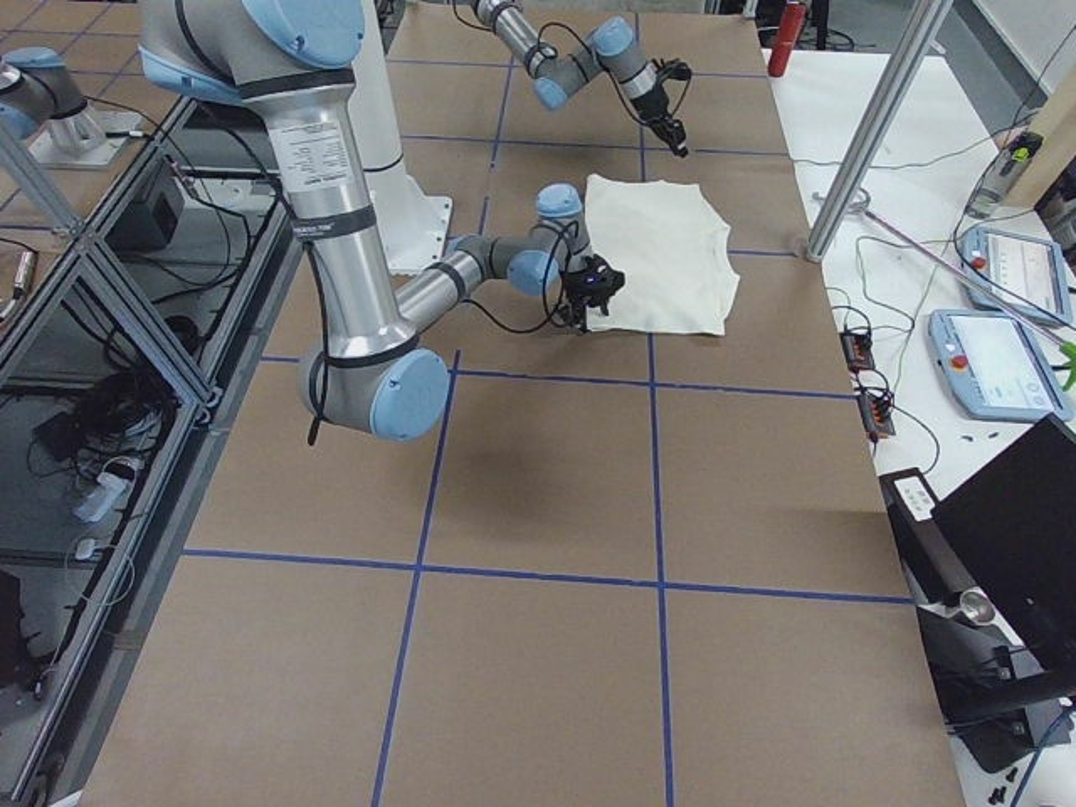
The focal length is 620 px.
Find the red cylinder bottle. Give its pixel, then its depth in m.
(791, 27), 1.985 m
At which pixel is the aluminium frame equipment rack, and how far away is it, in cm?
(133, 338), 182.3 cm
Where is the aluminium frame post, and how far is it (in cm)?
(920, 31), 101.7 cm
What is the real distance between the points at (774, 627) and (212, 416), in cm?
196.0
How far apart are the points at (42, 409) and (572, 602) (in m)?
2.045
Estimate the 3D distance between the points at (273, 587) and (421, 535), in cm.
24.7
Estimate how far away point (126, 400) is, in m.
2.057
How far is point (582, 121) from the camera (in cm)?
178.2
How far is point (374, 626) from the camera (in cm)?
97.5
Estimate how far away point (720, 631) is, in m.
0.970
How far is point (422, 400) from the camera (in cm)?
76.5
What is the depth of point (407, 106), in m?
1.809
